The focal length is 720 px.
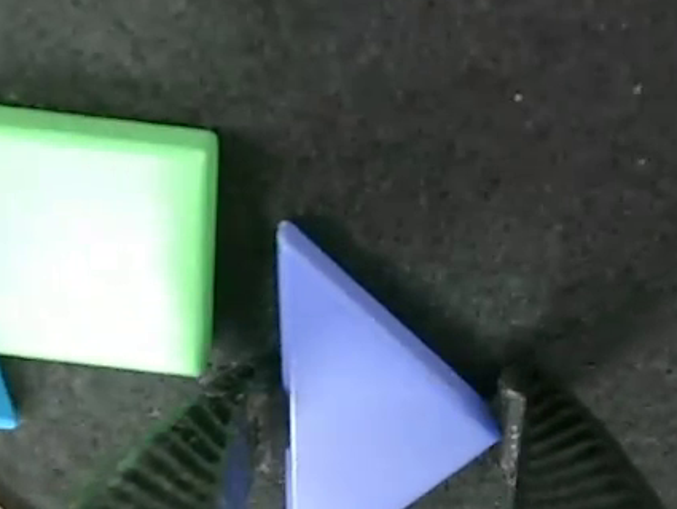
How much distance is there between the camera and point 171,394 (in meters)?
0.119

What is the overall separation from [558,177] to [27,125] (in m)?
0.068

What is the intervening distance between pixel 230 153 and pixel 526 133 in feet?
0.128

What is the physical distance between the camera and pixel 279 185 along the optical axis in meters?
0.100

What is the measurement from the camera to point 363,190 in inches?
3.91

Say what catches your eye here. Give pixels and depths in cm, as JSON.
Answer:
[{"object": "blue triangle", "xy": [352, 372], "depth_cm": 10.8}, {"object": "green square", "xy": [74, 236], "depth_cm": 9.6}]

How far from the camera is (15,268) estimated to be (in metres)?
0.099

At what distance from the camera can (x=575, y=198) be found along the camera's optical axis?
0.098 meters

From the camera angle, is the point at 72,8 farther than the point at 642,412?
No

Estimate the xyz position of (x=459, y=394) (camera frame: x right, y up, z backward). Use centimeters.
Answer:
(1.8, -2.1, -10.8)

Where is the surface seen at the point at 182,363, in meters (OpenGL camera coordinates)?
(-0.023, -0.016, -0.105)

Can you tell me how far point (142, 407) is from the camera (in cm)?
12.1

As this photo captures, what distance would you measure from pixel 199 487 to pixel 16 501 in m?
0.061

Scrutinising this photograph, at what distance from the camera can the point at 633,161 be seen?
9.5 centimetres

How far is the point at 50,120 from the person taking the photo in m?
0.093

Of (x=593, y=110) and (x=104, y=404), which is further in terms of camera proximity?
(x=104, y=404)

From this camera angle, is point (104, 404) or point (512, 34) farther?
point (104, 404)

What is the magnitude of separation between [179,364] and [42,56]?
0.147 ft
